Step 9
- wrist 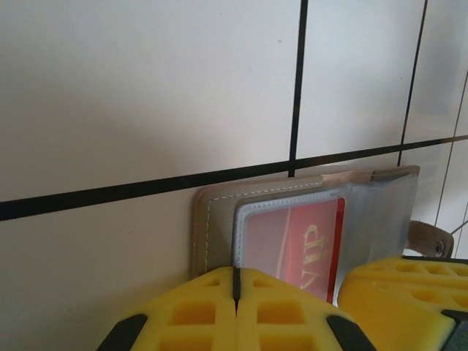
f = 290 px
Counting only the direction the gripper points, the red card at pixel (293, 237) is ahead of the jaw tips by 0.020 meters.
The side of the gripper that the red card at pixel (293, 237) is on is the right.
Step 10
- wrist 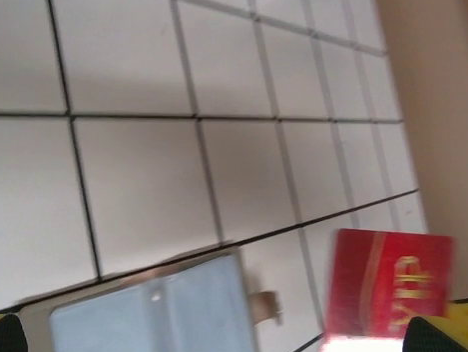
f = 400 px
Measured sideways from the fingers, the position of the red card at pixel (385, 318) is 0.066 meters right.
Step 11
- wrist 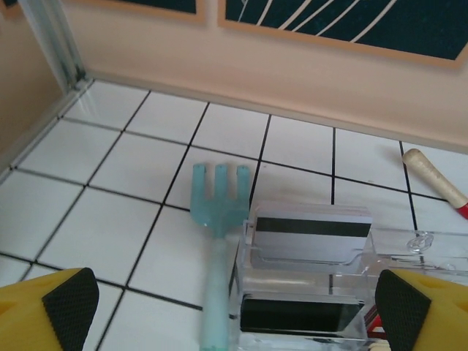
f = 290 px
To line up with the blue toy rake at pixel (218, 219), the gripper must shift left.
